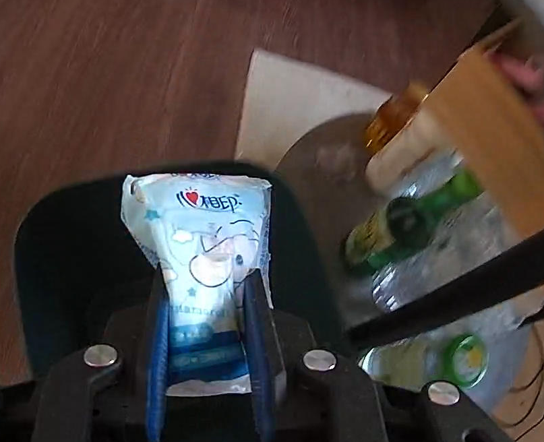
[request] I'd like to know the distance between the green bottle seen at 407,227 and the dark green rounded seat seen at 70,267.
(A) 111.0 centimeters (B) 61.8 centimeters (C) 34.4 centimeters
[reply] C
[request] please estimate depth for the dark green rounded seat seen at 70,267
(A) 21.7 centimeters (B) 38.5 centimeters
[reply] B
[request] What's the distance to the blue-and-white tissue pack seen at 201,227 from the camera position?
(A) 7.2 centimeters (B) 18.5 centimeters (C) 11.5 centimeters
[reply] C
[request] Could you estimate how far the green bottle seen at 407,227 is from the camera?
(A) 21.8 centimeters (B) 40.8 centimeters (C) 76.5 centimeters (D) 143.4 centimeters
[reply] B
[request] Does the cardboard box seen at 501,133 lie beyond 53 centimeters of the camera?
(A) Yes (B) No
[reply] B
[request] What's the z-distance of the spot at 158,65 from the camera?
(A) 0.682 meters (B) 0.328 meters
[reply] A
